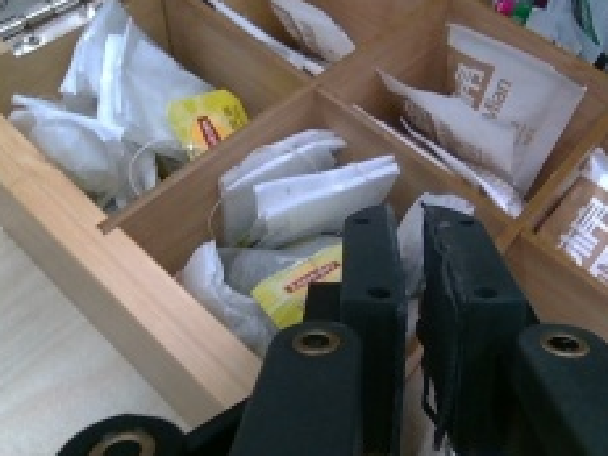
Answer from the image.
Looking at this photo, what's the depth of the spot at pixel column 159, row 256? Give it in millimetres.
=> 151 mm
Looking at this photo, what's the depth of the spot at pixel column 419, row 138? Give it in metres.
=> 0.178 m
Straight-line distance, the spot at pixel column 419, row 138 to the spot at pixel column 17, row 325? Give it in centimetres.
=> 14.9 cm
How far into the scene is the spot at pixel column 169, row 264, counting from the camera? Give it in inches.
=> 6.1 in
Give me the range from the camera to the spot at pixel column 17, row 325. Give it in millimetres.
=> 204 mm
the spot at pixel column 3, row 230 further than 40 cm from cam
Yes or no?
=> no
